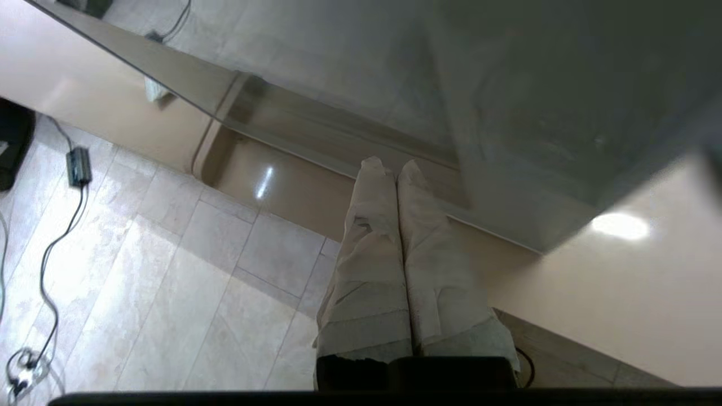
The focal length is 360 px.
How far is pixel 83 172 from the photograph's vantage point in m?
1.765

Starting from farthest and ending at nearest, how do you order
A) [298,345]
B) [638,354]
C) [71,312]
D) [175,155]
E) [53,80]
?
1. [71,312]
2. [298,345]
3. [53,80]
4. [175,155]
5. [638,354]

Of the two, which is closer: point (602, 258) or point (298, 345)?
point (602, 258)

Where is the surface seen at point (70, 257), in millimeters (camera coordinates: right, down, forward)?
(-1372, 251, 1722)

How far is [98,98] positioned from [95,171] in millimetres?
1445

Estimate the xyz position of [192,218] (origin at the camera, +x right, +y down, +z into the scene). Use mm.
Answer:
(-721, 59, 1556)

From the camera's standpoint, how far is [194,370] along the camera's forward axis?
1411mm

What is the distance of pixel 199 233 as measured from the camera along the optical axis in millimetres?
1529

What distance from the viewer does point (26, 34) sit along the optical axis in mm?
761

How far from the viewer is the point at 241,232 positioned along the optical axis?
1.468m

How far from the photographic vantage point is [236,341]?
1382 mm

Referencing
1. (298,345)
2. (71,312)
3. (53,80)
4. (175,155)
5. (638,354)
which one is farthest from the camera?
(71,312)

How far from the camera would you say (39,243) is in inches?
70.42

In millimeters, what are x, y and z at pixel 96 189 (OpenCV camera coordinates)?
(-1268, -71, 1749)

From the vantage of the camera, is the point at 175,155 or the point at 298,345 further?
the point at 298,345

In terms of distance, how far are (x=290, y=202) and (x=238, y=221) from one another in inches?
44.99

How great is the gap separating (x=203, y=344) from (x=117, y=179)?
2.948 ft

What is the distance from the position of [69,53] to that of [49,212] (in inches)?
60.40

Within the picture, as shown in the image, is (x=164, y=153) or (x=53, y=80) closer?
(x=164, y=153)

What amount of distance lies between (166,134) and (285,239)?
2.969ft

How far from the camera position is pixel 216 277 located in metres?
1.463

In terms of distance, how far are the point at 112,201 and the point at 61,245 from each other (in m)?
0.361

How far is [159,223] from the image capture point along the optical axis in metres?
1.599
